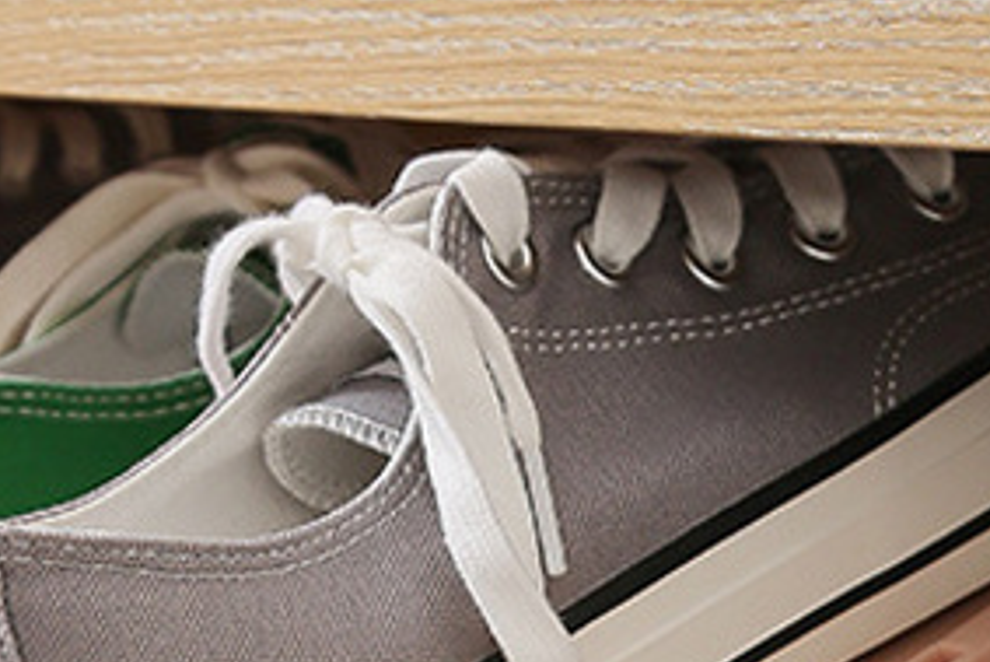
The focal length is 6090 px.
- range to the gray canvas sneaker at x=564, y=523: 88 cm
